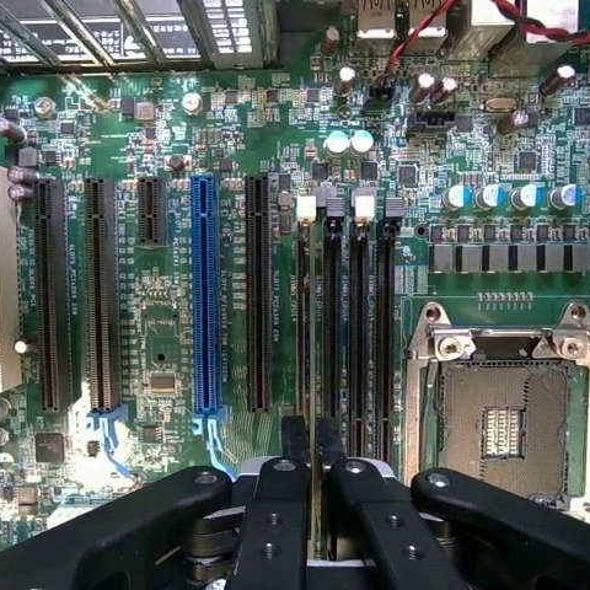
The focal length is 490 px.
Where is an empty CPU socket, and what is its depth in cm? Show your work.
Position in the image: (502, 424)
Edge pixels: (442, 426), (563, 429)
Span in the image = sqrt((563 - 442)**2 + (429 - 426)**2) = 121 px
Actual span ~ 4.8 cm
Distance from the camera = focal length * actual span / span in the image = 490 * 4.8 / 121 = 19.4 cm
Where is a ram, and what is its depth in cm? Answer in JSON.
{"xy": [310, 370], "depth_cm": 19.1}
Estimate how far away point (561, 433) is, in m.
0.19
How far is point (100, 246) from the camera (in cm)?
18.7
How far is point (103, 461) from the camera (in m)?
0.20
